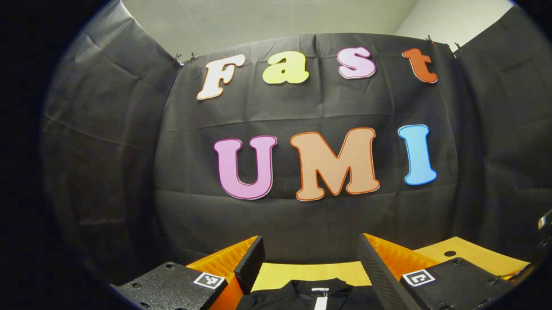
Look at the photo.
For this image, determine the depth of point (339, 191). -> about 610 mm
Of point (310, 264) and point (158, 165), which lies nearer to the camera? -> point (310, 264)
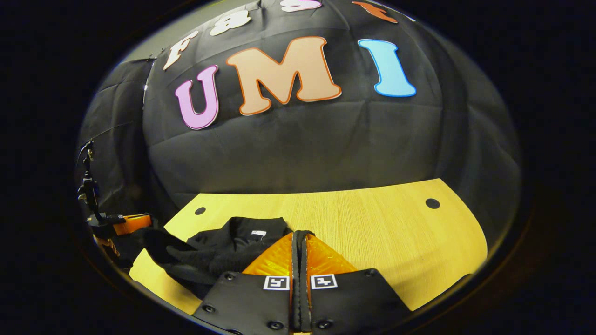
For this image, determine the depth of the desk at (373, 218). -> about 378 mm
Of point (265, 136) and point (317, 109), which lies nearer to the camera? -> point (317, 109)
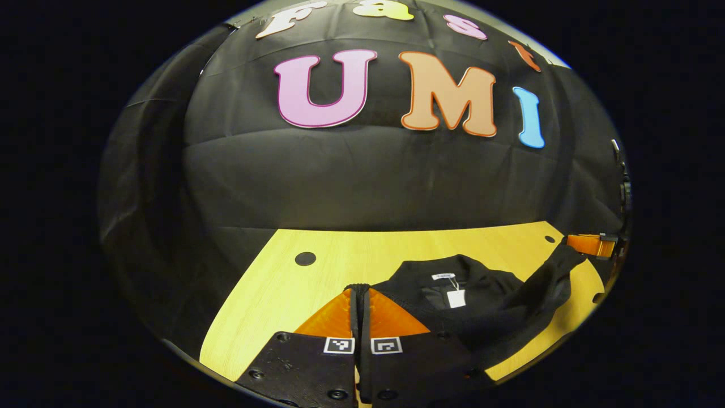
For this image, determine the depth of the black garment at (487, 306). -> about 210 mm
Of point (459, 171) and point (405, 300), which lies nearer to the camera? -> point (405, 300)
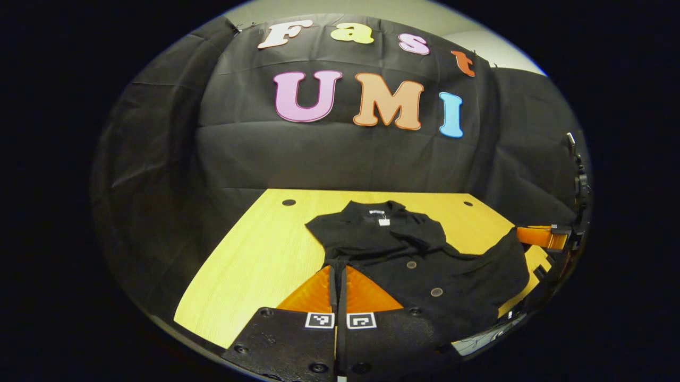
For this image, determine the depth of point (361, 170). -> about 742 mm
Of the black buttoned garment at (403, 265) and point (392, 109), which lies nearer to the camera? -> the black buttoned garment at (403, 265)
